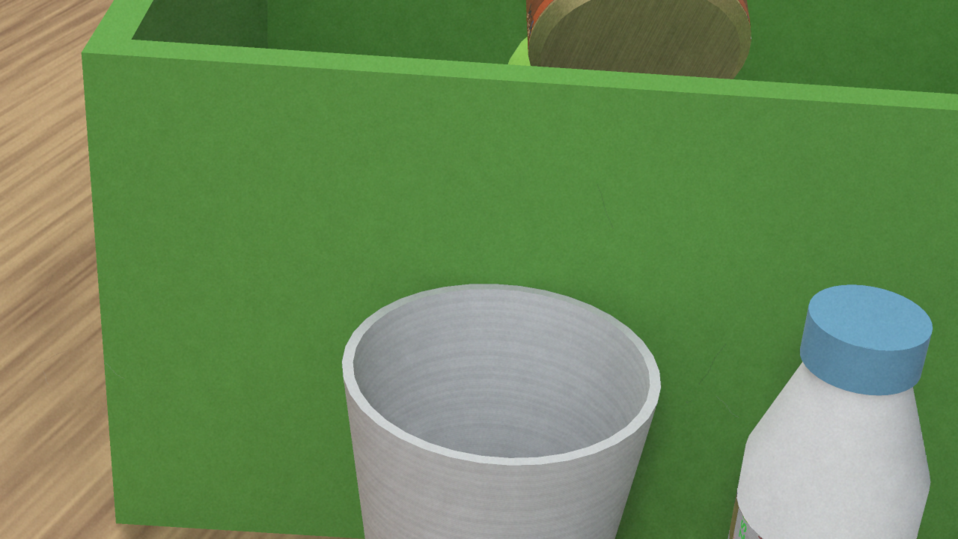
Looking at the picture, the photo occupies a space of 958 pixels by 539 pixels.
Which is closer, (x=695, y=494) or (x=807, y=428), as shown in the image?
(x=807, y=428)

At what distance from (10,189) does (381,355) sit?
0.328 meters

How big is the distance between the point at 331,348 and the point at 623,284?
3.66 inches

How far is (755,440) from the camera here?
0.401 metres

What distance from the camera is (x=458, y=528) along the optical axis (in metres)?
0.409

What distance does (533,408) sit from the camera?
1.572 ft

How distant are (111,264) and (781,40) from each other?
0.383 m

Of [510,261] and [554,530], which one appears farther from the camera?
[510,261]

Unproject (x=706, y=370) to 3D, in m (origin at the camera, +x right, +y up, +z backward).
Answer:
(0.071, -0.031, -0.484)

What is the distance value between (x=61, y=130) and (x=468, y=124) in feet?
1.270

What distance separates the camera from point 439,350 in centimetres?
46.9

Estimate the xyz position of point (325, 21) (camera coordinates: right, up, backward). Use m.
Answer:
(-0.073, 0.118, -0.734)

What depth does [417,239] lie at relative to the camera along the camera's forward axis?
1.516ft

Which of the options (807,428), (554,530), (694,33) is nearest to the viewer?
(807,428)

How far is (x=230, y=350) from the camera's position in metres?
0.484

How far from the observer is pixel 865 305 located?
385 millimetres

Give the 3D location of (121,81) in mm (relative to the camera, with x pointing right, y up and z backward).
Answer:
(-101, 53, -438)

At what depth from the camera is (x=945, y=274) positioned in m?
0.464

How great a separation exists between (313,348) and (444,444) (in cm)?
5.1

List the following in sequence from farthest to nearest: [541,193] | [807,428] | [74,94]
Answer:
1. [74,94]
2. [541,193]
3. [807,428]

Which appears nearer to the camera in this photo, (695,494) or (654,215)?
(654,215)

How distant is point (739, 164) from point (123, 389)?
20.5 cm

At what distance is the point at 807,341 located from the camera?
15.01 inches
